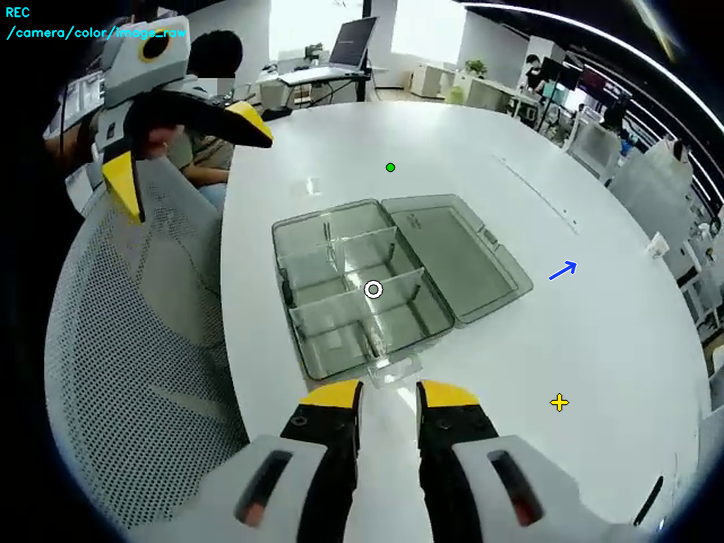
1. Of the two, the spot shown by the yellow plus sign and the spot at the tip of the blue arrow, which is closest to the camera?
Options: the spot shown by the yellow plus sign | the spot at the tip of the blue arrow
the spot shown by the yellow plus sign
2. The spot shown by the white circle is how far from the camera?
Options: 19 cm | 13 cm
19 cm
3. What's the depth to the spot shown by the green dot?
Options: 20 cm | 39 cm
39 cm
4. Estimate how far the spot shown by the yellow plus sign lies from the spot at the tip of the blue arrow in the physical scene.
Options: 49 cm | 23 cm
23 cm
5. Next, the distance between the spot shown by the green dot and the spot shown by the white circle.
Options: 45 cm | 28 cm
28 cm
